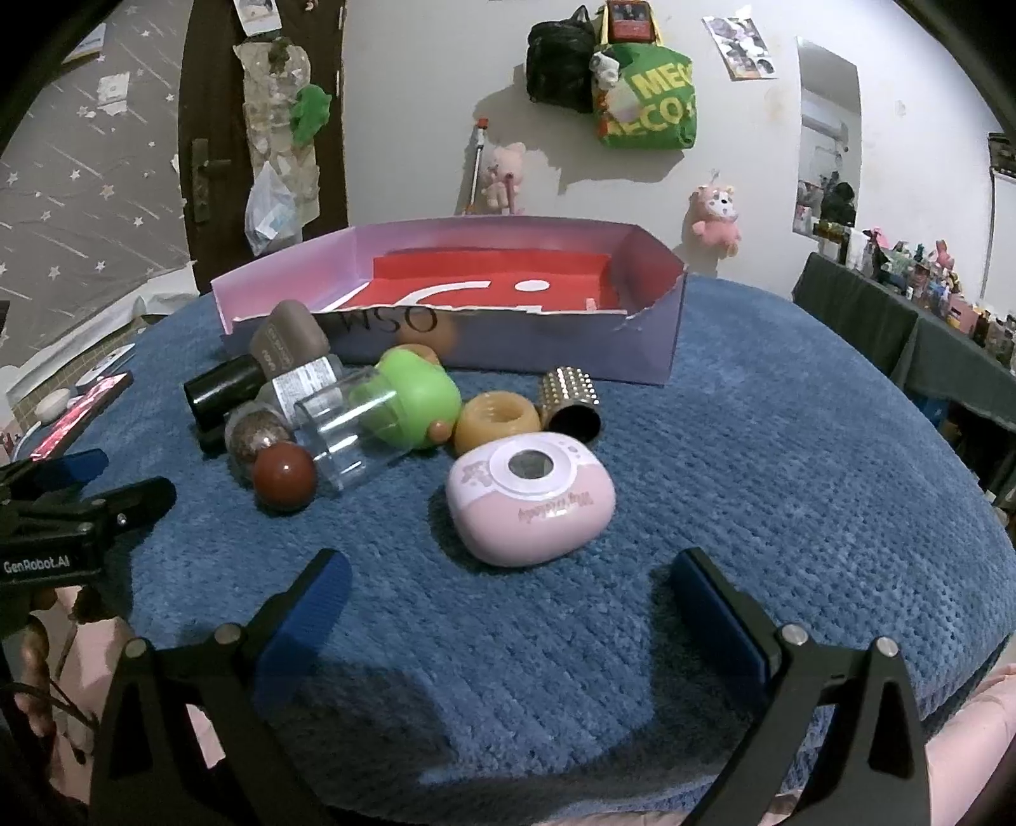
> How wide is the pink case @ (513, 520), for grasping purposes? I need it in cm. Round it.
5 cm
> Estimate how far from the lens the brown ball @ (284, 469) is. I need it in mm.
123 mm
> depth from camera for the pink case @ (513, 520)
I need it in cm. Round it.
10 cm
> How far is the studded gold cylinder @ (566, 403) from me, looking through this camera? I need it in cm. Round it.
15 cm
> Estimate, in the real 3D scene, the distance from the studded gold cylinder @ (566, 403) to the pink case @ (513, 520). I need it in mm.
59 mm
